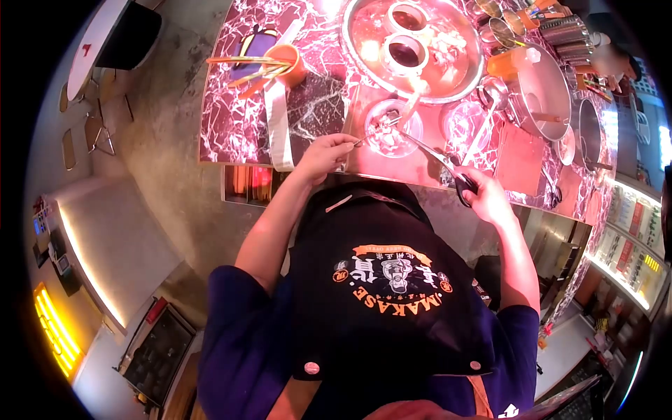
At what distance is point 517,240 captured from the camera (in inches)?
12.15

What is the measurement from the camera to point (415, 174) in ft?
1.859

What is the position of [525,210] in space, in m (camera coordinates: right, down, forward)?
(1.627, -0.030, 1.543)

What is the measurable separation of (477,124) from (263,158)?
2.060ft

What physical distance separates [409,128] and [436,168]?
14.3 cm

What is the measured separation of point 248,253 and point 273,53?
421mm

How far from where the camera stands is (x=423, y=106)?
50.6 centimetres

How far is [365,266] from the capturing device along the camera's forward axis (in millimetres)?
275

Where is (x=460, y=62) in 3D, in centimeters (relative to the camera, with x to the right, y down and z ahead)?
(34.5, -48.9, 49.9)

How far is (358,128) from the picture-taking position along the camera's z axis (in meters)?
0.518

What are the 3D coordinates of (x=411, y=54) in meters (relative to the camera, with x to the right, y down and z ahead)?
(0.175, -0.477, 0.497)

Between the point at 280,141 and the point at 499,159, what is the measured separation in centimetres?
66.8

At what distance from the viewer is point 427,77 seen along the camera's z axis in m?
0.554

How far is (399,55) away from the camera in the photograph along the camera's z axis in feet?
1.629

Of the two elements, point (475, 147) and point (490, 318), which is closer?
point (490, 318)

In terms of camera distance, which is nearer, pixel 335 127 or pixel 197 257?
pixel 335 127

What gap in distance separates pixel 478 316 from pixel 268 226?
0.364 metres

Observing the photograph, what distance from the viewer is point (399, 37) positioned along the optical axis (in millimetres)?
465

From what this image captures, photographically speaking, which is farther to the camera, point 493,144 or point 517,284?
point 493,144

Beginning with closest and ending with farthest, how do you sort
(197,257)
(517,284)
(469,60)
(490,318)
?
(490,318) → (517,284) → (469,60) → (197,257)

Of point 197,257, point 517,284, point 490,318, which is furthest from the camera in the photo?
point 197,257

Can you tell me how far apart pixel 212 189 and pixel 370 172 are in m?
1.245

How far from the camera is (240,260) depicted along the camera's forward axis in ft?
1.190
